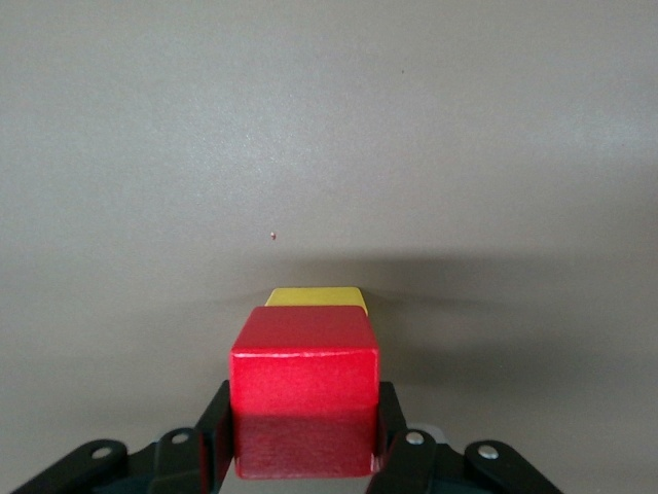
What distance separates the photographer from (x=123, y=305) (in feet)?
0.746

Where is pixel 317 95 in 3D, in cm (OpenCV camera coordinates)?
(-0.8, -8.4, 21.5)

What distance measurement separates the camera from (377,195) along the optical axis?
0.221m

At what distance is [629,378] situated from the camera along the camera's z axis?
236 mm

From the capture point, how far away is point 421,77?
0.214 m

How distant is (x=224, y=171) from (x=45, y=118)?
0.101 meters

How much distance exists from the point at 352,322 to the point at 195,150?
0.133m

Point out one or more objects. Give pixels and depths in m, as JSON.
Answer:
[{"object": "yellow cube", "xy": [316, 296], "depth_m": 0.208}, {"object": "red block", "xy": [303, 386], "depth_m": 0.130}]

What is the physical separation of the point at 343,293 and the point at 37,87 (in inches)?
7.82

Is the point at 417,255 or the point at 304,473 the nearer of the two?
the point at 304,473

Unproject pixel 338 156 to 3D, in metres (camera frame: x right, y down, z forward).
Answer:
(0.004, -0.052, 0.219)

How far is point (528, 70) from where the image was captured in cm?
21.4

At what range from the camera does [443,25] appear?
0.211m

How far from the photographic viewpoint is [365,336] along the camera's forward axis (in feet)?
0.464

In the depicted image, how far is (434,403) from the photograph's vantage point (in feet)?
0.775

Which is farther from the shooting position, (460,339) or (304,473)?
(460,339)

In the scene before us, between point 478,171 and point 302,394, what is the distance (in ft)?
0.516

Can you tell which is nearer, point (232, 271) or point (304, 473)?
point (304, 473)
